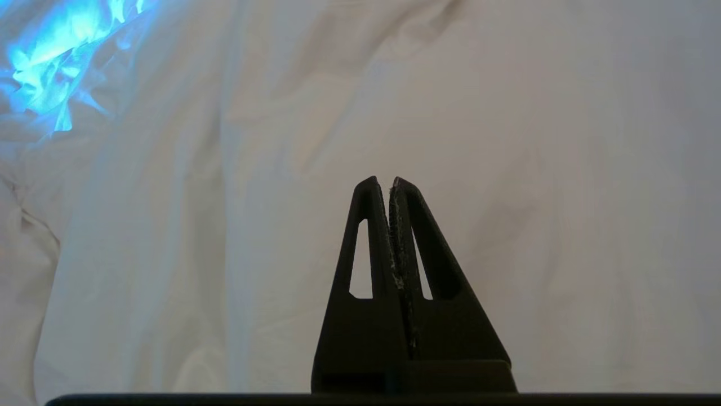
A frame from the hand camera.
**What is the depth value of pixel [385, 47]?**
31.3 centimeters

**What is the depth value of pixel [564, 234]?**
29.2 centimeters

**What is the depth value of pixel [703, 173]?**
26.3 centimeters

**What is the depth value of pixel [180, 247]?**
34.4 centimeters

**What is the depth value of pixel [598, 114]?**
31.4 centimeters

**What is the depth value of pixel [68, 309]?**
40.0 centimeters

